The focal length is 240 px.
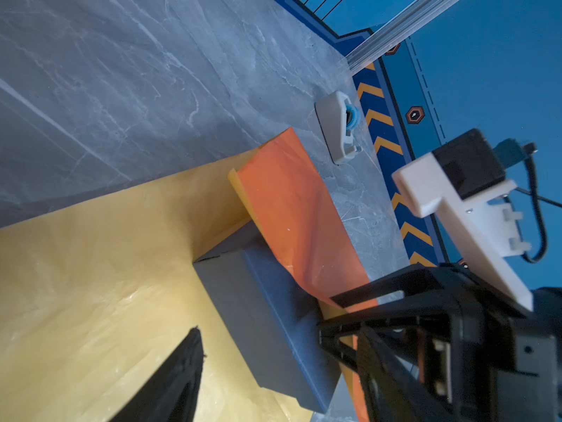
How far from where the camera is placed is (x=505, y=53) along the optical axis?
1.698ft

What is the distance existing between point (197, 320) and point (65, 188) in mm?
128

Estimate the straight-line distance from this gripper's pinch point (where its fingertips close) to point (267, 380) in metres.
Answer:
0.139

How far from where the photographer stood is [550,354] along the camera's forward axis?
10.1 cm

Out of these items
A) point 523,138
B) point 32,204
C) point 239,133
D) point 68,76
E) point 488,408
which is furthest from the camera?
point 523,138

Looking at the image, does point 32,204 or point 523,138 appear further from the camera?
point 523,138

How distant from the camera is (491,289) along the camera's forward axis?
0.133 meters

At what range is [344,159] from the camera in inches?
17.22

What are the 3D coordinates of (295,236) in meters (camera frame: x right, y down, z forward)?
(0.011, 0.018, 0.185)

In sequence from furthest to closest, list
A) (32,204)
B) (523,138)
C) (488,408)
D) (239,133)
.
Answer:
(523,138) > (239,133) > (32,204) > (488,408)

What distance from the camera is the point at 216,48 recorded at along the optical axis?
0.291 meters

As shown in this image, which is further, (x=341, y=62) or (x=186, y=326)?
(x=341, y=62)

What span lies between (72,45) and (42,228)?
133 millimetres

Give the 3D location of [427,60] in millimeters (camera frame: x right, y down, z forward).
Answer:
(383, -368, 607)

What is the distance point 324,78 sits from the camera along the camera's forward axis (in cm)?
51.5

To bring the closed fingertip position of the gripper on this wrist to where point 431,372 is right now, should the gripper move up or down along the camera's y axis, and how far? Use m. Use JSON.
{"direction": "down", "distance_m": 0.035}

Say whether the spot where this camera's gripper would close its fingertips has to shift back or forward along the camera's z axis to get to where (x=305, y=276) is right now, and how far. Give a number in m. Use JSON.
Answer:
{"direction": "forward", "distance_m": 0.088}

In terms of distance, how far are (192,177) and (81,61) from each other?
11.3 cm

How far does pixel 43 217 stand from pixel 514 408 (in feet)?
0.864

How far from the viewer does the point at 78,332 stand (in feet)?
0.472

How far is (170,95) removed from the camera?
229 millimetres

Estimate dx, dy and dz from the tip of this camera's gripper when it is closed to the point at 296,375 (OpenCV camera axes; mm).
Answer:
(11, 63, 77)

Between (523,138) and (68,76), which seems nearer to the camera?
(68,76)

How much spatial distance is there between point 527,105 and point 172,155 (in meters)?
0.717

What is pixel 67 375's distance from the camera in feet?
0.448

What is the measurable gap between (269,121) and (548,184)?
2.007ft

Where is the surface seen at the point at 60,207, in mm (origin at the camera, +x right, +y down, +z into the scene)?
(-141, -2, 152)
